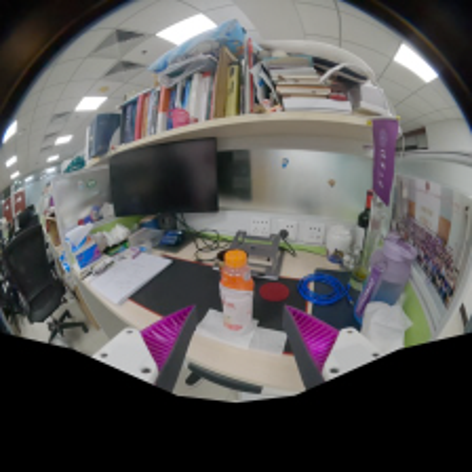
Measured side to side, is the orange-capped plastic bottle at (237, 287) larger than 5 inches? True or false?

False.

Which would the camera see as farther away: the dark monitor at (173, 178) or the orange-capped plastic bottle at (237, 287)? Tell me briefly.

The dark monitor, it's more distant.

